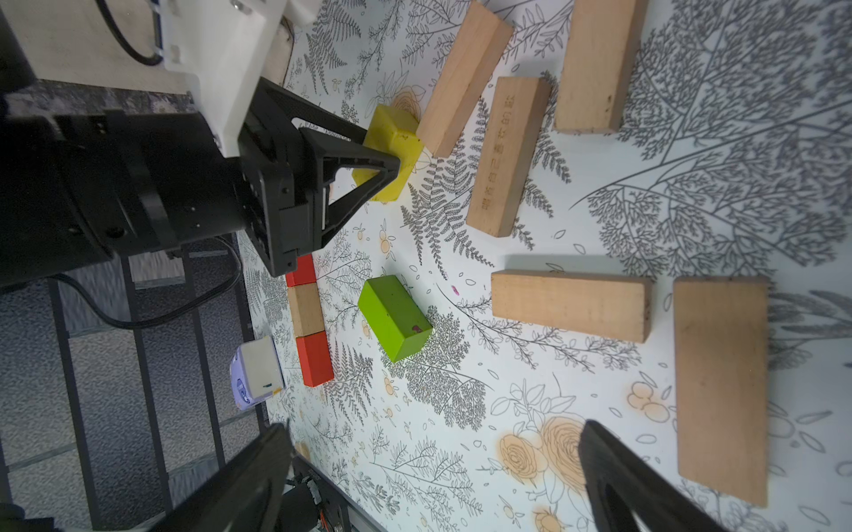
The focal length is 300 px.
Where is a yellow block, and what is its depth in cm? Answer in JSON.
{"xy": [392, 137], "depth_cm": 20.7}
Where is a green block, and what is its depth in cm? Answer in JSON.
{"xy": [397, 322], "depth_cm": 22.9}
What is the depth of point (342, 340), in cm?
36.2
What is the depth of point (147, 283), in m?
0.603
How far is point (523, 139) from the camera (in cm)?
15.3
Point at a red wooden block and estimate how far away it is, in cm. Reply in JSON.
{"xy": [309, 275], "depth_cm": 38.8}
